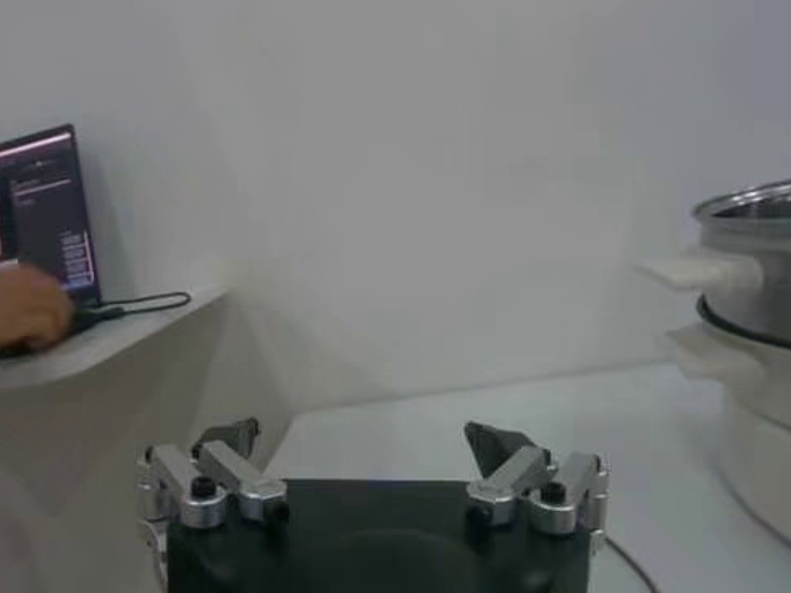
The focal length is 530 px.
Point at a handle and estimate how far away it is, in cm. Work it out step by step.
Location: (707, 359)
Edge pixels: (667, 333), (753, 387)
Apparent size = √((753 - 667)² + (387 - 333)²) = 102 px
Actual size ≈ 7.2 cm
Depth = focal length · actual size / apparent size = 530 · 7.2 / 102 = 37.4 cm
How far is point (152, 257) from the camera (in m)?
0.769
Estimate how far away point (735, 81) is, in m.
0.586
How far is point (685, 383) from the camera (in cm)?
59.1
